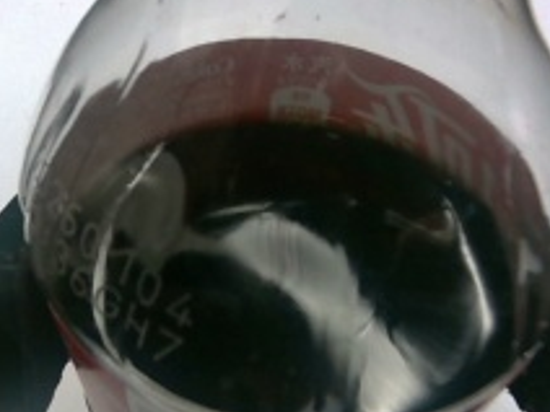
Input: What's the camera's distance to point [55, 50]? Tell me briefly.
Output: From the viewpoint of this photo, point [55, 50] is 32.8 cm away.
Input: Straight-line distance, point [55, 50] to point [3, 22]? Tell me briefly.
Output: A string stretched from point [55, 50] to point [3, 22] would measure 5.3 cm.
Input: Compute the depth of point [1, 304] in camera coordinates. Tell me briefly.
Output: Point [1, 304] has a depth from the camera of 6.8 cm.
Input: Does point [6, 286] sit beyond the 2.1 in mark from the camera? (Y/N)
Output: Y.
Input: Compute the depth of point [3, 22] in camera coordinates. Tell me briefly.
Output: The depth of point [3, 22] is 34.5 cm.
